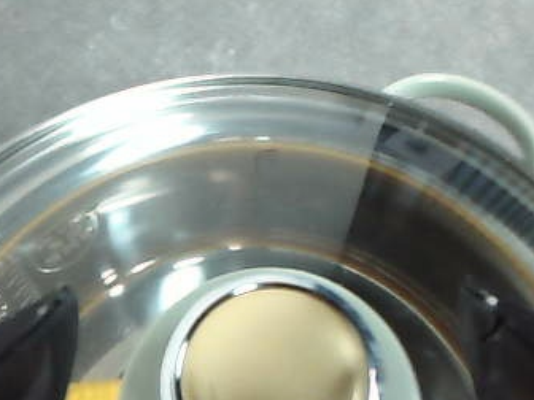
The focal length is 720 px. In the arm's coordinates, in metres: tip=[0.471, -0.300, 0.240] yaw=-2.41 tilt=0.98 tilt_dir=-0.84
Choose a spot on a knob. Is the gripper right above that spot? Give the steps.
Knob: at (274, 373)
Spot straight below the gripper: (269, 352)
Gap right in the image ≈ 0.002 m
Gap up in the image ≈ -0.004 m
Image right, in the arm's axes = (cos(yaw), sin(yaw)) = (cos(-2.41), sin(-2.41)) = (-0.744, -0.668)
Image up, in the arm's axes = (-sin(yaw), cos(yaw)) = (0.668, -0.744)
Move = gap right × image right + gap up × image up = 0.002 × (-0.744, -0.668) + (-0.004) × (0.668, -0.744) = (-0.004, 0.002) m
Target = tip + move = (0.471, -0.300) + (-0.004, 0.002) = (0.467, -0.298) m
Distance to move = √((-0.004)² + 0.002²) = 0.004 m
Lined up (within 0.02 m)? 0.004 < 0.02, so yes
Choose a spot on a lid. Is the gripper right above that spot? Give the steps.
Lid: at (226, 162)
Spot straight below the gripper: (269, 352)
Gap right in the image ≈ -0.016 m
Gap up in the image ≈ 0.096 m
Image right, in the arm's axes = (cos(yaw), sin(yaw)) = (cos(-2.41), sin(-2.41)) = (-0.744, -0.668)
Image up, in the arm's axes = (-sin(yaw), cos(yaw)) = (0.668, -0.744)
Move = gap right × image right + gap up × image up = -0.016 × (-0.744, -0.668) + 0.096 × (0.668, -0.744) = (0.076, -0.061) m
Target = tip + move = (0.471, -0.300) + (0.076, -0.061) = (0.547, -0.361) m
Distance to move = √(0.076² + (-0.061)²) = 0.097 m
Lined up (within 0.02 m)? 0.097 ≥ 0.02, so no
